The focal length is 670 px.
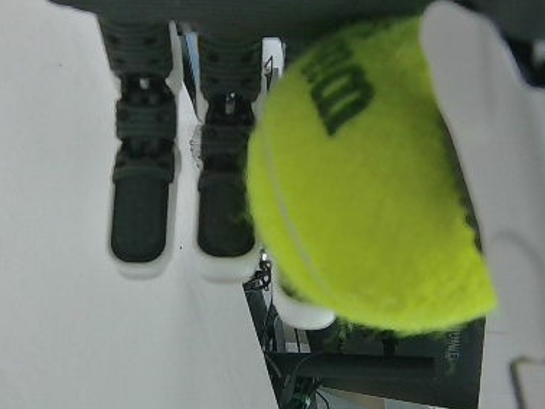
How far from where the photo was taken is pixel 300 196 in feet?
0.346

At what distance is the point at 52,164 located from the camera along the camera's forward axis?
455 mm

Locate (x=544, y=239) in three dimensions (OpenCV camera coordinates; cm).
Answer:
(3.1, 0.4, 7.9)

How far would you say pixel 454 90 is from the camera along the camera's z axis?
0.274ft

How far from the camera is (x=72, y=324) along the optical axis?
0.488 m

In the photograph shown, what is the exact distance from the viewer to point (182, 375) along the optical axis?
709 mm

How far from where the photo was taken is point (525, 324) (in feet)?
0.273

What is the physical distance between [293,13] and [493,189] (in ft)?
0.124

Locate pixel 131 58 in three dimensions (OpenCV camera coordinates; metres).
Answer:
(-0.035, -0.037, 0.165)

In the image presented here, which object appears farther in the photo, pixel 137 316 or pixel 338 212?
pixel 137 316

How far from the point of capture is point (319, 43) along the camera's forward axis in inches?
4.30

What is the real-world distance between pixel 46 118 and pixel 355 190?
0.385 m

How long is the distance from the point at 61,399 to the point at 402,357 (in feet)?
2.740

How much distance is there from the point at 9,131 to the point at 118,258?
0.266 meters

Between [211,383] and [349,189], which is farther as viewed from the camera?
[211,383]

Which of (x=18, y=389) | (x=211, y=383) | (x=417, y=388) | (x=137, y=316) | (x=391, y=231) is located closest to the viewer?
(x=391, y=231)

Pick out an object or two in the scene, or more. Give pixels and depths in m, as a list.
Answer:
- ball (369, 206): 0.101 m

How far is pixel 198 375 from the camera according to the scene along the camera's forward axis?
0.759 m
